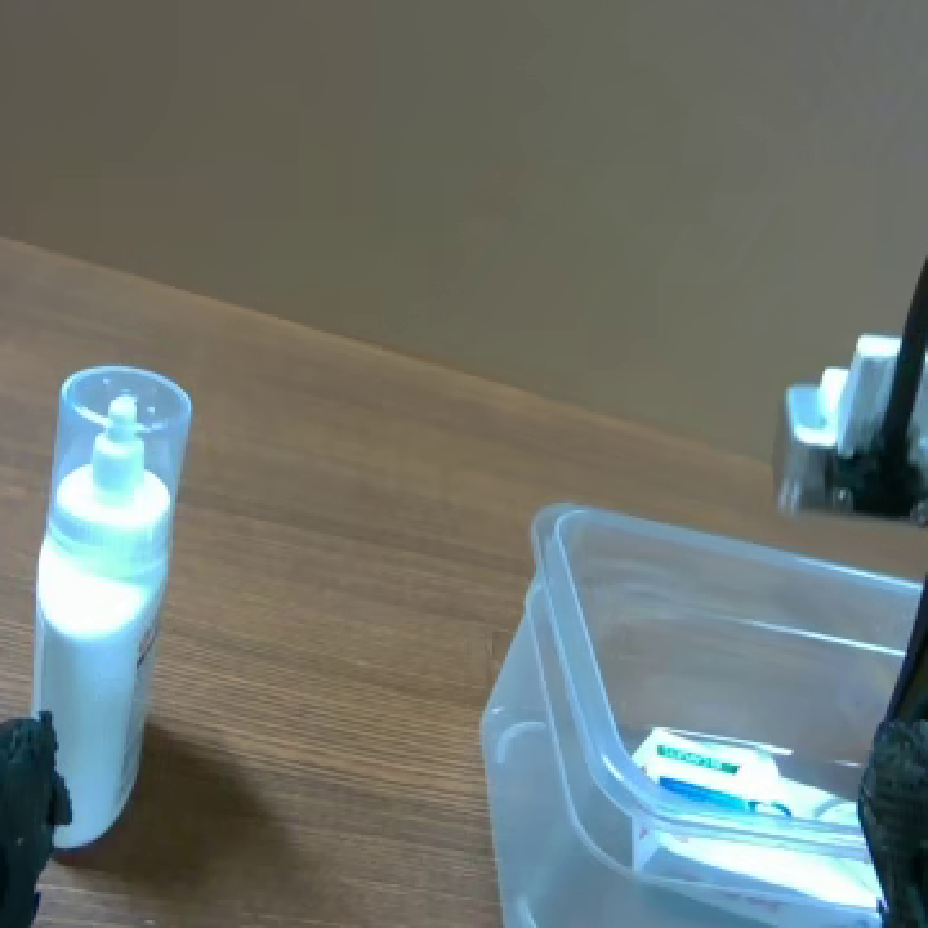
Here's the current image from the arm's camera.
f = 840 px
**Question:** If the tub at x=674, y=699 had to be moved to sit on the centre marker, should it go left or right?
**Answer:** left

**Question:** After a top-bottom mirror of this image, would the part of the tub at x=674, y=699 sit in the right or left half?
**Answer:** right

